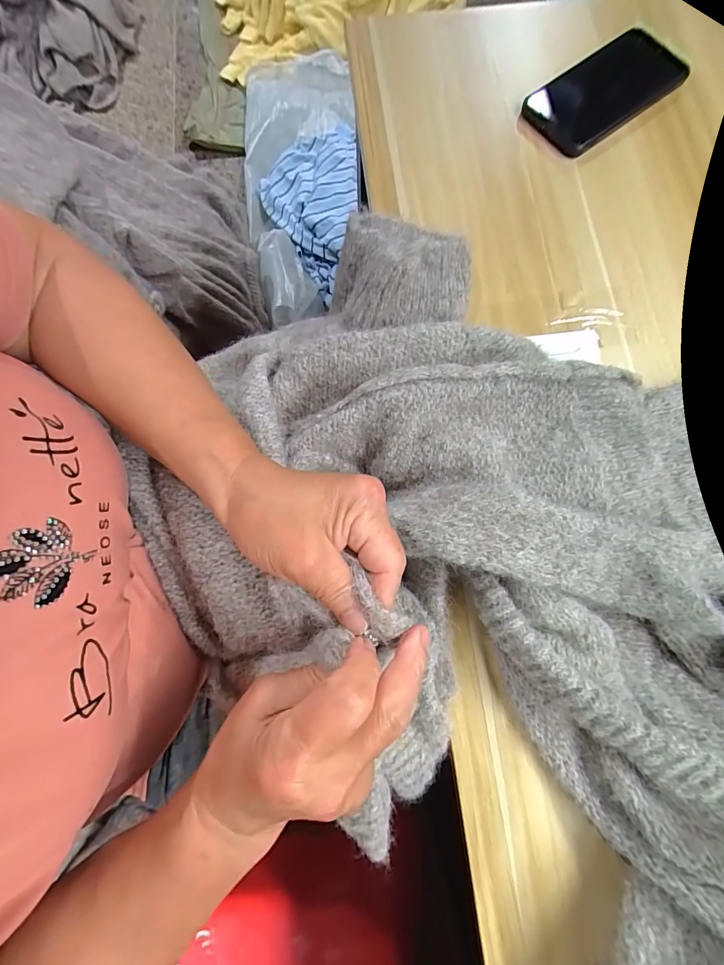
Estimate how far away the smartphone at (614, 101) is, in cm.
39.5
